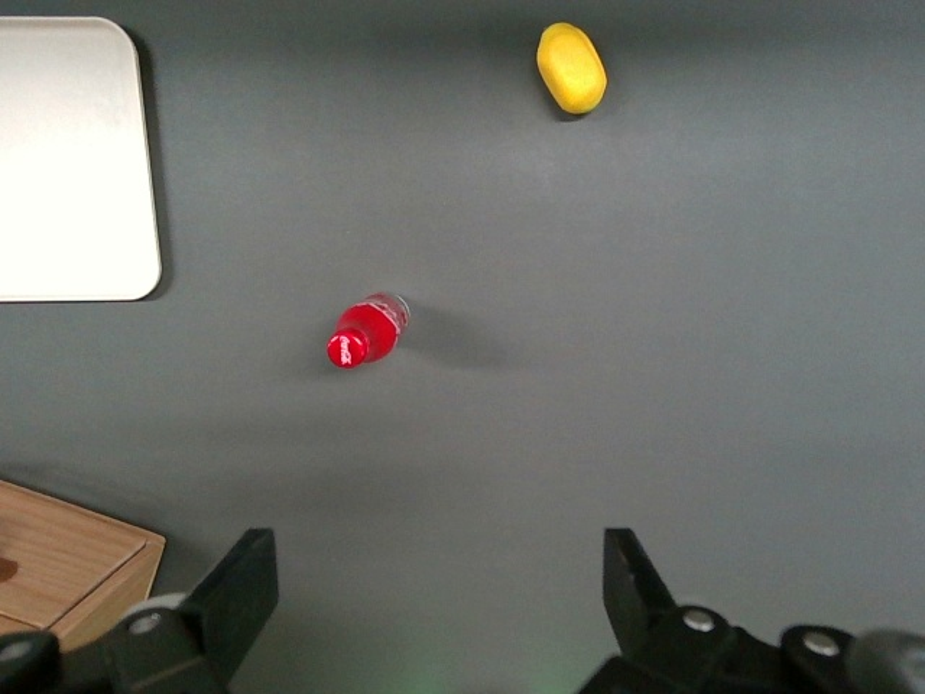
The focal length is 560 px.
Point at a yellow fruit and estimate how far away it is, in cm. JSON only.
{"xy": [571, 67], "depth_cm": 50.9}
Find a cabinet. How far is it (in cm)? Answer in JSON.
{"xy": [72, 564], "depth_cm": 53.7}
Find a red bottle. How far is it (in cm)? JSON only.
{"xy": [364, 333], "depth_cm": 42.9}
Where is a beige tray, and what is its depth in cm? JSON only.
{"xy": [72, 159], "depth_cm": 55.5}
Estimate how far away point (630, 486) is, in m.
0.629
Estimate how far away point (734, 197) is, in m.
0.571
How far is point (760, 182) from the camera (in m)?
0.569
